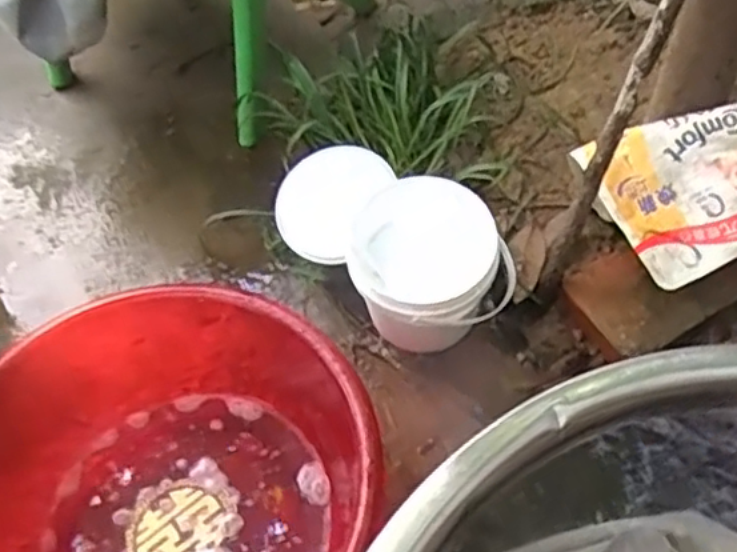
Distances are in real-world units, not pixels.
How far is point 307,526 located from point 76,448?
22.9 cm

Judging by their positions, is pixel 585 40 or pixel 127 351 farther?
pixel 585 40

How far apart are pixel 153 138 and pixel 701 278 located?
2.170ft

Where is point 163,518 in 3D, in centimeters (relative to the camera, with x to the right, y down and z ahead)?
(-18.0, 21.3, 70.1)

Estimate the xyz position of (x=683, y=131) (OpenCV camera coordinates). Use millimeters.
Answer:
(297, -137, 729)

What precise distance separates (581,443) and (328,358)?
20.4 cm

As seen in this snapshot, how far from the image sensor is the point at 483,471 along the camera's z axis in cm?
53.5

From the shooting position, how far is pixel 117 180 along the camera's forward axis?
939 mm

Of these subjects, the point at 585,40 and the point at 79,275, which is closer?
the point at 79,275

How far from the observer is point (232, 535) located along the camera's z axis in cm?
68.6

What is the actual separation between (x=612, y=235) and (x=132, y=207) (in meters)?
0.520

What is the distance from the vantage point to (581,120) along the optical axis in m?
0.890

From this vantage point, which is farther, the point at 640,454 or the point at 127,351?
the point at 127,351

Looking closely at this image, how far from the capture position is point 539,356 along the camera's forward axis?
74.5 cm

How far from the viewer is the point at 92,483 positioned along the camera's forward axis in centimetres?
71.0

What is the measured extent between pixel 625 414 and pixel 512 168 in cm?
33.5

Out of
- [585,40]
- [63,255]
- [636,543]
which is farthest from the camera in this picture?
[585,40]

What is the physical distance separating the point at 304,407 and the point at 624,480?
0.303m

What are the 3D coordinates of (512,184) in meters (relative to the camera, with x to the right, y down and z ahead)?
(0.151, -0.096, 0.817)

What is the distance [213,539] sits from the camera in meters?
0.685

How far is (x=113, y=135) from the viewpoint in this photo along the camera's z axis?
1.003 meters

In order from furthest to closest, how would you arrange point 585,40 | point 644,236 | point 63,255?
1. point 585,40
2. point 63,255
3. point 644,236

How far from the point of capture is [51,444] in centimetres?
73.1
